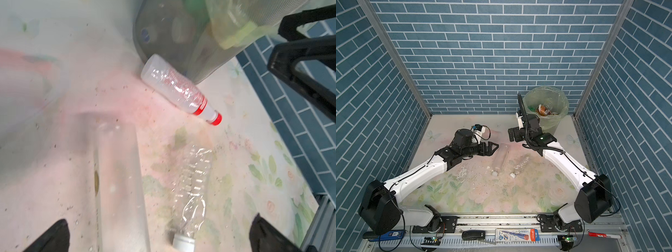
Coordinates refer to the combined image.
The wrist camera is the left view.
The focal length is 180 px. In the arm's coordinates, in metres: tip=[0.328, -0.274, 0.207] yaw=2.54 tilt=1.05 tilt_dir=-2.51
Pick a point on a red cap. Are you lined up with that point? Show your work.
Red cap: pixel (217, 119)
Spot straight below the gripper: (82, 226)
Offset right in the image ≈ 0.253 m
Offset up in the image ≈ 0.197 m
Image right, in the arm's axes = (cos(yaw), sin(yaw)) = (cos(2.54), sin(2.54)) = (-0.824, 0.566)
Image up, in the arm's axes = (-sin(yaw), cos(yaw)) = (-0.566, -0.824)
Move = offset right × image right + offset up × image up = 0.253 × (-0.824, 0.566) + 0.197 × (-0.566, -0.824) = (-0.320, -0.019) m
New position = tip + move = (0.328, -0.274) + (-0.320, -0.019) = (0.008, -0.293) m
Length of the move = √((-0.320)² + (-0.019)²) = 0.321 m
Lined up (within 0.02 m)? 0.321 ≥ 0.02, so no
